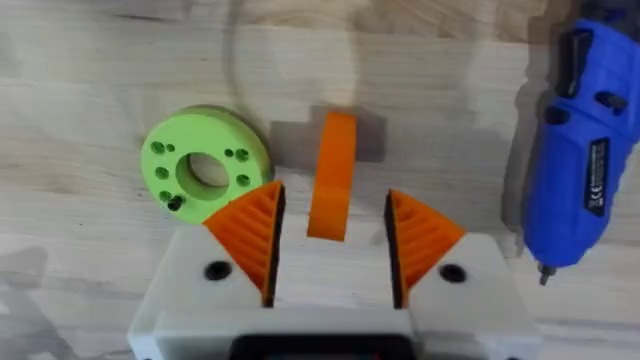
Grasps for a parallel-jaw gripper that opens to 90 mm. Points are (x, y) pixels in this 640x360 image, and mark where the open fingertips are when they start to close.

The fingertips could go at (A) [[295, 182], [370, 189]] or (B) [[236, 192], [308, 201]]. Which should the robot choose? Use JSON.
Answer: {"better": "A", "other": "finger_hits_object"}

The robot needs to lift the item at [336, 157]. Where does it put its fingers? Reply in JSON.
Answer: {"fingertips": [[296, 171], [371, 183]]}

